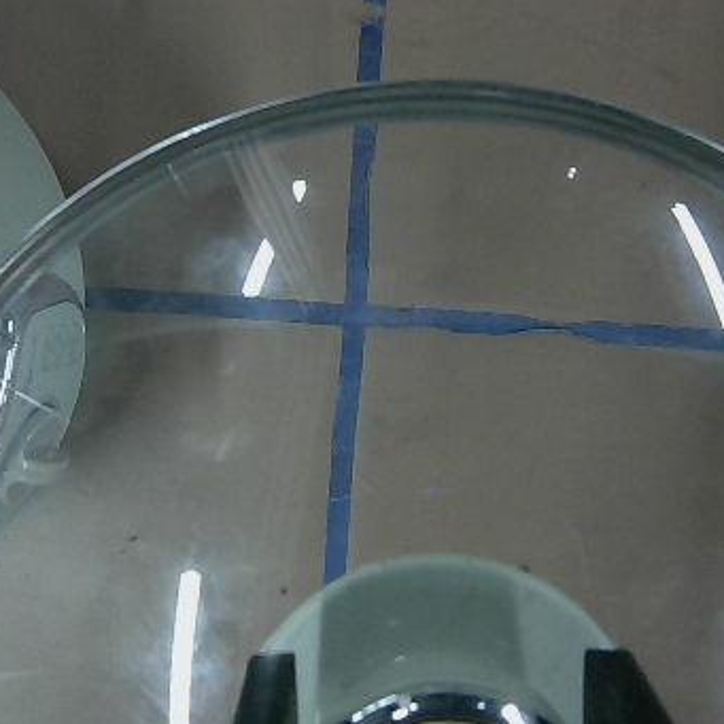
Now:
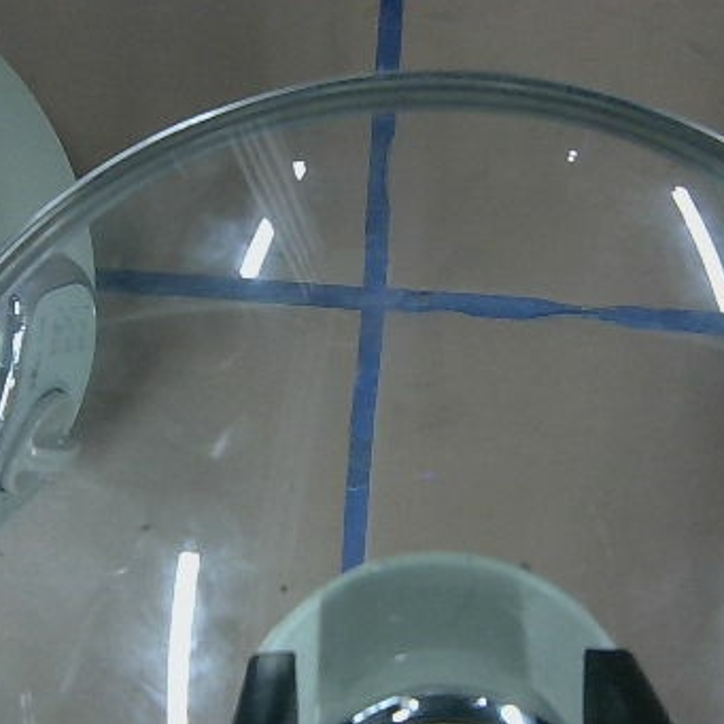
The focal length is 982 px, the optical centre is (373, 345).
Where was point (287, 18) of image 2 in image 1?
[271, 45]
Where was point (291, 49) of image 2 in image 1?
[275, 75]
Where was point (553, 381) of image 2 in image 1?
[529, 394]
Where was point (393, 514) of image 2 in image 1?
[375, 525]
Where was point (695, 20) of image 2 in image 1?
[663, 47]
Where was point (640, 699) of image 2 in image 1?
on the gripper
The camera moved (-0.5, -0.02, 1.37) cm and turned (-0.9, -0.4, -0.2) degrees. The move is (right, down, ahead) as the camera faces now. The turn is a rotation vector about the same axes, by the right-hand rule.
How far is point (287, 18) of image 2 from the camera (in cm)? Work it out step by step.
Same point in image 1: (271, 45)
Lens distortion: small
Corrected for the turn = (271, 45) rotated by (0.9, 0.4, 0.2) degrees = (279, 28)
Disparity in y = 28 - 18 = 10 px
Pixels from centre = 28 - 345 = -317 px
Depth = (focal length · move down - pixels from centre · move ahead) / disparity = (982 · (-0.02) - (-317) · 1.37) / 10 = (-19.64 - (-434.29)) / 10 = 414.65 / 10 = 41.5 cm
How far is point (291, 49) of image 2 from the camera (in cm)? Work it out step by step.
Same point in image 1: (275, 75)
Lens distortion: small
Corrected for the turn = (275, 75) rotated by (0.9, 0.4, 0.2) degrees = (282, 58)
Disparity in x = 282 - 291 = -9 px, too small to triangulate
Depth ≈ 41.0 cm
